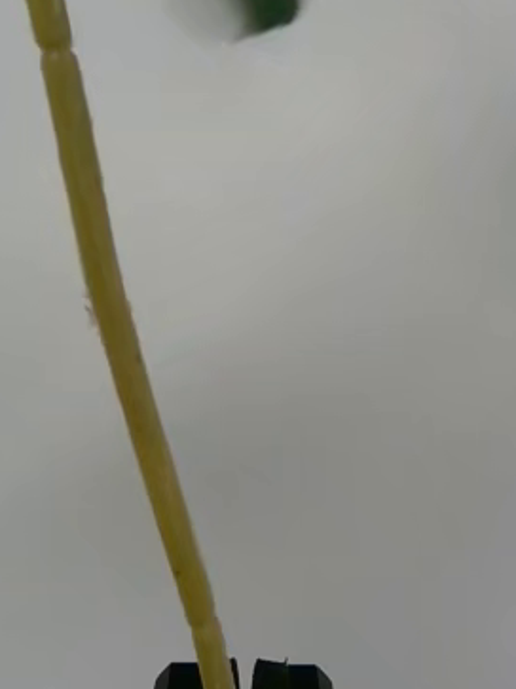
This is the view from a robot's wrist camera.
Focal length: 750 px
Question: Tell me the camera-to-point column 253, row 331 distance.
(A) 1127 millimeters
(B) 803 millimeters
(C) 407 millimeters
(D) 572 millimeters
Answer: (C) 407 millimeters

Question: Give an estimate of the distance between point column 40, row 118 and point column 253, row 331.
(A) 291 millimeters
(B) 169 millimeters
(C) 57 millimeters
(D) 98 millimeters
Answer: (B) 169 millimeters

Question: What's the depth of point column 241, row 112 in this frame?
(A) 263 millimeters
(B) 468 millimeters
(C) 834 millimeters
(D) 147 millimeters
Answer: (B) 468 millimeters

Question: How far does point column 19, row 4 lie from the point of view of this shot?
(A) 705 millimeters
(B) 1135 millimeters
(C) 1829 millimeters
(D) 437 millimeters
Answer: (D) 437 millimeters

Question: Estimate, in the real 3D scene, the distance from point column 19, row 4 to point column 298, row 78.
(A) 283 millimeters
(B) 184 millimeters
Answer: (B) 184 millimeters

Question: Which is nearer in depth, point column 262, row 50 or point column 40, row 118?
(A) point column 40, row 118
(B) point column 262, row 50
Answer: (A) point column 40, row 118

